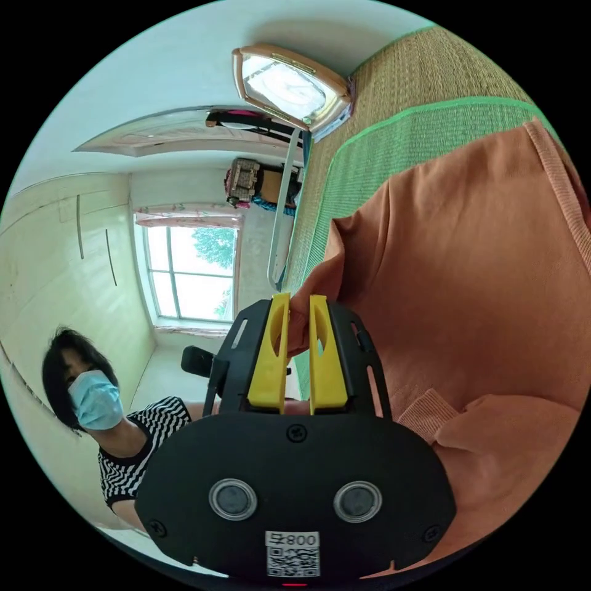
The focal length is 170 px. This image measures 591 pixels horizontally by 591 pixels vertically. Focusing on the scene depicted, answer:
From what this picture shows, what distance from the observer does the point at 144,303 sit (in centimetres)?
273.8

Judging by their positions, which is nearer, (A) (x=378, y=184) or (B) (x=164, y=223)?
(A) (x=378, y=184)

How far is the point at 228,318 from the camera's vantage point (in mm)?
3557

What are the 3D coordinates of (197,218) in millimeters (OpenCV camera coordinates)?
(-1572, -1277, 2280)

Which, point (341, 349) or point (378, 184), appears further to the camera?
point (378, 184)

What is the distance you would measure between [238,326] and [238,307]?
337.0cm

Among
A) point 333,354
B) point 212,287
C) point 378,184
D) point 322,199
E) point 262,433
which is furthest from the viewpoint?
point 212,287

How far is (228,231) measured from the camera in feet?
8.501

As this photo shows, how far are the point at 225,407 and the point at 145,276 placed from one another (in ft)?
13.106

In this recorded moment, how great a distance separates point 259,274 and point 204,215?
137.6 centimetres

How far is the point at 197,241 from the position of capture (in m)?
2.602

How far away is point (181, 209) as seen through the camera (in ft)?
6.970

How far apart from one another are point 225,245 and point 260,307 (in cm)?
305.2

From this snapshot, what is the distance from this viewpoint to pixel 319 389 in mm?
64

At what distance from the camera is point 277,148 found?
1265mm

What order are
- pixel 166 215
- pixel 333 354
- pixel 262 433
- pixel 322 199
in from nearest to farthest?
pixel 262 433
pixel 333 354
pixel 322 199
pixel 166 215

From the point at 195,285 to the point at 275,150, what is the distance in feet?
9.178

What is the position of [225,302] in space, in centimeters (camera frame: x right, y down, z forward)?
(-148.2, 6.2, 336.5)

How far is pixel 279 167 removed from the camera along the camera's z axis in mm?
1692

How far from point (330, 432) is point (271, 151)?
6.348 feet

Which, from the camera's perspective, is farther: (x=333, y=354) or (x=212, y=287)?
(x=212, y=287)

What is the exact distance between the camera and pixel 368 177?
0.264 m

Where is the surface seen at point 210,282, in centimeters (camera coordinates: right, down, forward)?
(-169.8, -32.2, 309.2)
